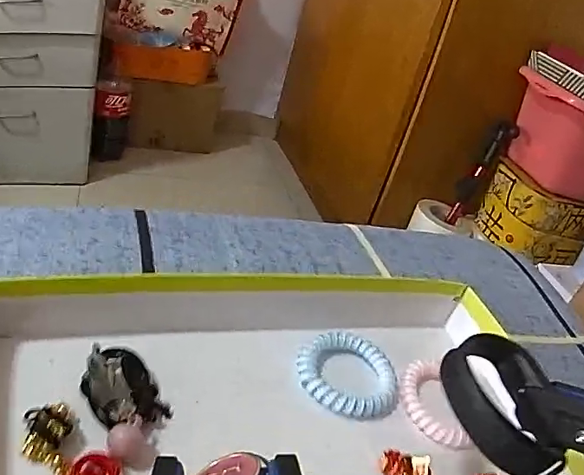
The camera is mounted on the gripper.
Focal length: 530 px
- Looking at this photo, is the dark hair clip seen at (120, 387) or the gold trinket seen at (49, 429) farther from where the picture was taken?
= dark hair clip
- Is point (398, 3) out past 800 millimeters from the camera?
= yes
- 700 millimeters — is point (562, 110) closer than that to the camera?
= no
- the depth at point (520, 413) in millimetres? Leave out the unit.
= 197
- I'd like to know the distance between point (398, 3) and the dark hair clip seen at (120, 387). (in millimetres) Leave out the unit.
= 1089
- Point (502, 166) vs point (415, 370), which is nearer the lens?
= point (415, 370)
